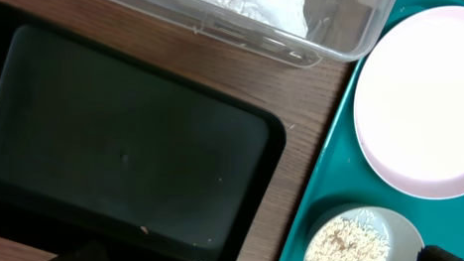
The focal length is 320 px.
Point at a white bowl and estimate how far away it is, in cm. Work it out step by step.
Position in the image: (444, 104)
Edge pixels: (444, 7), (444, 197)
Apparent size = 197 - 7 = 190 px
Physical size ≈ 18.8 cm
Depth = focal length * physical size / apparent size = 320 * 18.8 / 190 = 31.7 cm
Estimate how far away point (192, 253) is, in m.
0.332
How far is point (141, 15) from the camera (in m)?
0.293
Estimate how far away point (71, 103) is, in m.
0.297
